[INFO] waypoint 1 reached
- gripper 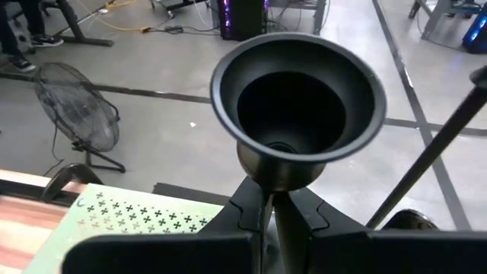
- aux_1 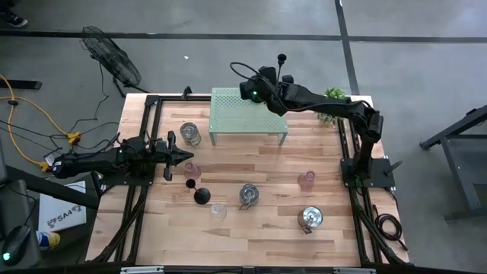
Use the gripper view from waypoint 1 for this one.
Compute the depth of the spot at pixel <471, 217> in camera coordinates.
approx. 1.21m
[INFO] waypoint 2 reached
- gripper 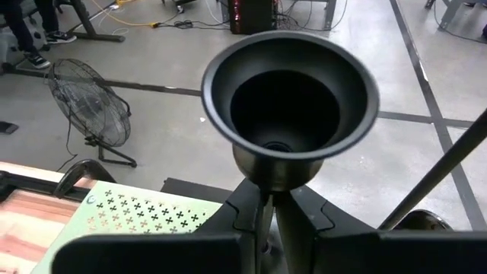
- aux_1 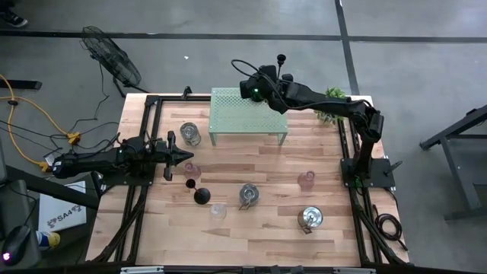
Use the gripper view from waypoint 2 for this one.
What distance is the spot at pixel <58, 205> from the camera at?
approx. 0.41m
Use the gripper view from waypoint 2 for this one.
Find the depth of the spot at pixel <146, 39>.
approx. 2.62m
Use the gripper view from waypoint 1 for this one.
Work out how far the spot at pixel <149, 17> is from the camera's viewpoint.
approx. 3.07m
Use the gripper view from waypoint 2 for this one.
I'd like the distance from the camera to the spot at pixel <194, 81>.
approx. 2.07m
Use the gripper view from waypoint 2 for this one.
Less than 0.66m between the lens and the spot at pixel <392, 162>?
no
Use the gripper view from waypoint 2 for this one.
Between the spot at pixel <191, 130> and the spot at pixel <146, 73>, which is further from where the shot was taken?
the spot at pixel <146, 73>
